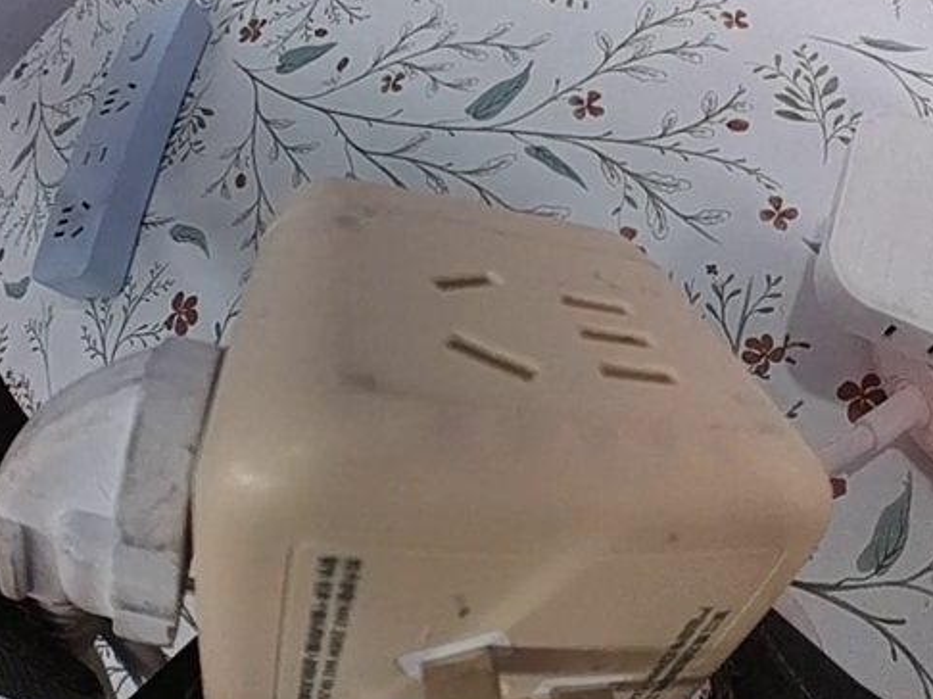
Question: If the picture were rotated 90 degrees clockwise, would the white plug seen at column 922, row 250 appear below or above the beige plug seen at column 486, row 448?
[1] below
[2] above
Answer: 1

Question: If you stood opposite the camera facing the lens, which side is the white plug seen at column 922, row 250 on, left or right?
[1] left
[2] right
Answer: 1

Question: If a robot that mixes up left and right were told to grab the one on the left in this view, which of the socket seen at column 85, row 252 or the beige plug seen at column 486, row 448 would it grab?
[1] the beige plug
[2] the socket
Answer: 1

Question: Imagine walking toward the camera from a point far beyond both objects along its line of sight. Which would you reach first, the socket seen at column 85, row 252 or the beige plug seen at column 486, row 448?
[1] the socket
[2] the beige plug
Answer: 1

